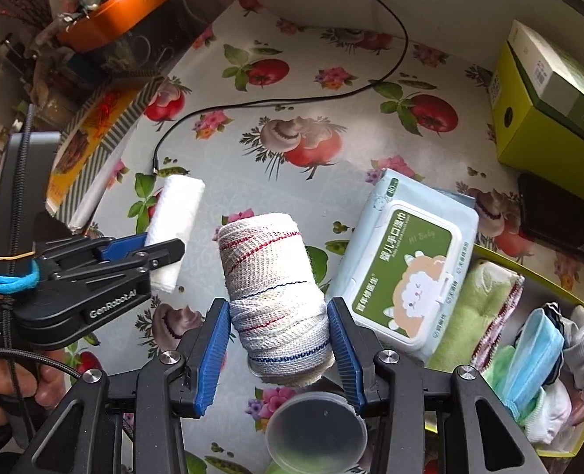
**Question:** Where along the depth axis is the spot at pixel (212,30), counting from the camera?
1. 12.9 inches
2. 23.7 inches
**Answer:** 1

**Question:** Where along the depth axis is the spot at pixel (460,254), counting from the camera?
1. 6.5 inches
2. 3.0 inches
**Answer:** 1

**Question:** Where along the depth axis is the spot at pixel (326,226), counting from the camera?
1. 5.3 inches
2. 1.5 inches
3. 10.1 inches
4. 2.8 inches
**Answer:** 3

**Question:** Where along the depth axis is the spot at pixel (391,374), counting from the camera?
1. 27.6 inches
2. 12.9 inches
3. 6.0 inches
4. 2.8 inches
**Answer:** 4

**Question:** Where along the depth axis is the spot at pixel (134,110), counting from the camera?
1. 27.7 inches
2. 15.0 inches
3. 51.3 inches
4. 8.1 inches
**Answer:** 2

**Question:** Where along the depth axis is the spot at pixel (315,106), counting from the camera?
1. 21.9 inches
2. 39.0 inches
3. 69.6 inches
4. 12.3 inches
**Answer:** 4

